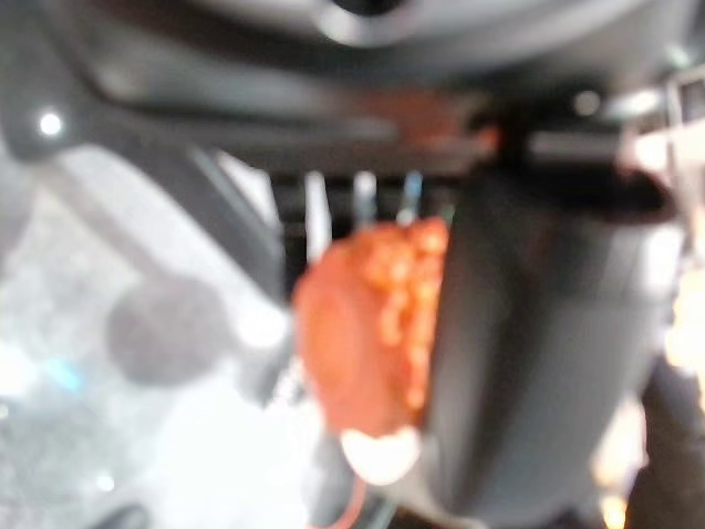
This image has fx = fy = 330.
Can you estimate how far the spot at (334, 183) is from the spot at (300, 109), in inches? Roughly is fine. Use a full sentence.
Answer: In the real scene, the spot at (300, 109) and the spot at (334, 183) are separated by 3 in, point to point.
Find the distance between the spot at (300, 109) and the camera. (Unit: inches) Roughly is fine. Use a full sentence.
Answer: The distance between the lens and the spot at (300, 109) is 2 in.
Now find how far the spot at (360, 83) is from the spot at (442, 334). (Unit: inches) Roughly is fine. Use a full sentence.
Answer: The vector from the spot at (442, 334) to the spot at (360, 83) has a length of 2 in.
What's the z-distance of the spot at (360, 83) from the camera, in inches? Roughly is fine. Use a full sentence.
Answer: The photo places the spot at (360, 83) at a depth of 2 in.
